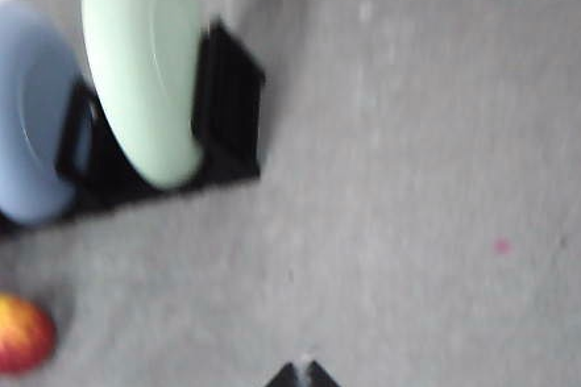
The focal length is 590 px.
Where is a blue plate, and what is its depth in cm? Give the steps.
Location: (15, 112)
Endpoints: (10, 218), (20, 4)
Size in pixels = sqrt((20 - 10)**2 + (218 - 4)**2) = 214 px
Physical size ~ 17.3 cm
Distance = focal length * physical size / size in pixels = 590 * 17.3 / 214 = 47.7 cm
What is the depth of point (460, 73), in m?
0.454
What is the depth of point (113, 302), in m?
0.545
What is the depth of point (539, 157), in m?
0.404
